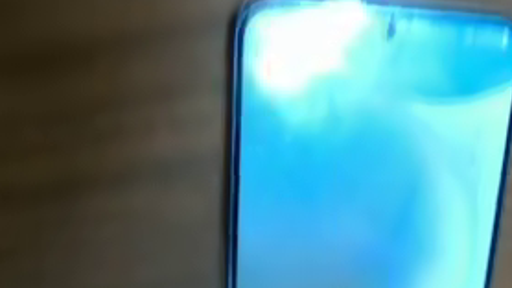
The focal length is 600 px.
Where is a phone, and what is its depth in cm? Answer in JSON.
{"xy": [376, 80], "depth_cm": 14.9}
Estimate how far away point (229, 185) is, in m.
0.158
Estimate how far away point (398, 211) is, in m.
0.161
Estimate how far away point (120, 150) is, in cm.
15.1
